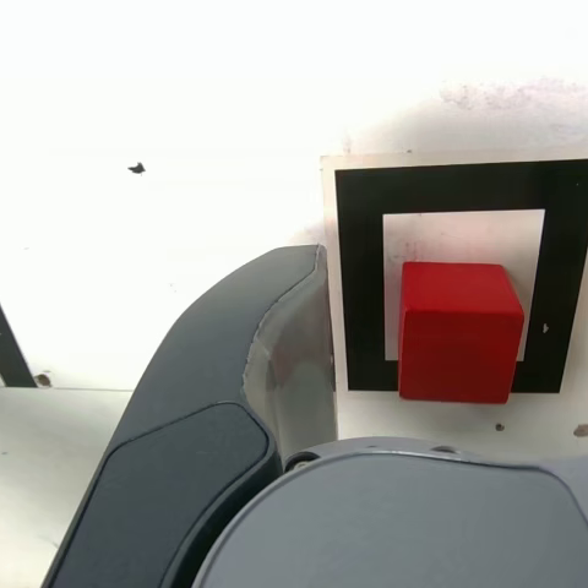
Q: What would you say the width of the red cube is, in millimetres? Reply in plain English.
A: About 41 mm across.
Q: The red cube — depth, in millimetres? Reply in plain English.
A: The red cube sits about 164 mm away.
